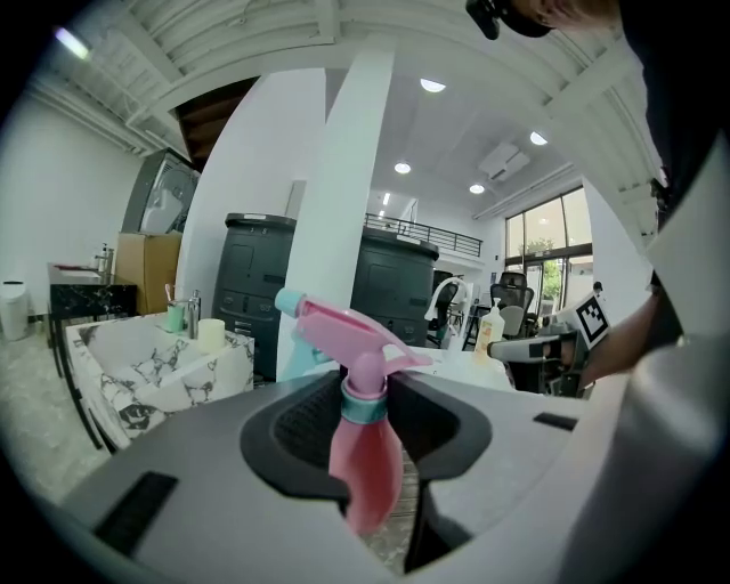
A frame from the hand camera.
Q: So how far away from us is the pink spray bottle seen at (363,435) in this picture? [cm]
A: 10.1 centimetres
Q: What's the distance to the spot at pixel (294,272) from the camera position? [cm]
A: 51.7 centimetres
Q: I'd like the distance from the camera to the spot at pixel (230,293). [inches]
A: 31.4 inches
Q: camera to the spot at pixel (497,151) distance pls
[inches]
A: 128.5 inches
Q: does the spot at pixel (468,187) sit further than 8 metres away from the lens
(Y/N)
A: N
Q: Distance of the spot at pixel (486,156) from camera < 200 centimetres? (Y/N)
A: N
